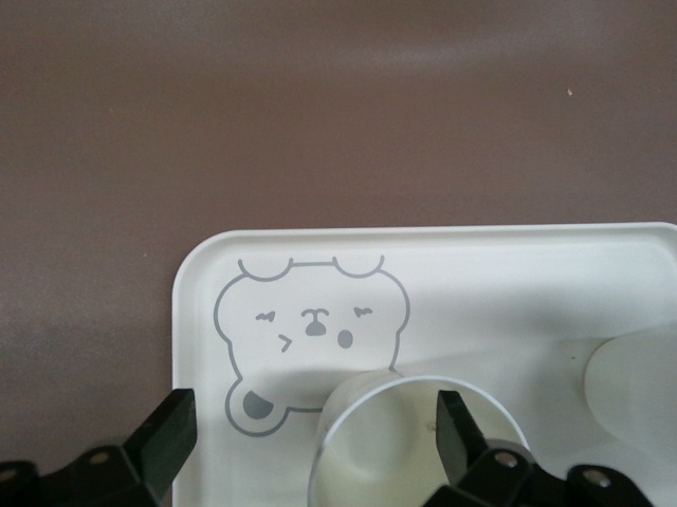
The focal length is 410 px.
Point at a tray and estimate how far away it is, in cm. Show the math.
Position in the image: (506, 311)
Edges: (174, 364), (585, 364)
Size in pixels = 585 - 174 = 411 px
Physical size ~ 22.5 cm
Distance from the camera = focal length * physical size / size in pixels = 410 * 22.5 / 411 = 22.4 cm
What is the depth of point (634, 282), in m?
0.246
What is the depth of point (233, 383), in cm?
20.6
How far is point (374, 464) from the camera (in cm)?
21.0
